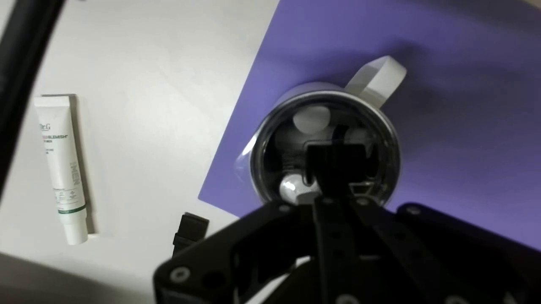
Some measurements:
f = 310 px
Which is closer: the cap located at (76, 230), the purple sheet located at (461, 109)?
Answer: purple sheet
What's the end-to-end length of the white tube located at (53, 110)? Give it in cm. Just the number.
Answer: 14
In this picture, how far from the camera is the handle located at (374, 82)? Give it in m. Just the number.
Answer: 0.18
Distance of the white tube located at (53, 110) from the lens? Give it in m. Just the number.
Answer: 0.28
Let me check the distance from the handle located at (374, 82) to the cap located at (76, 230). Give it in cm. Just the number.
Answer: 30
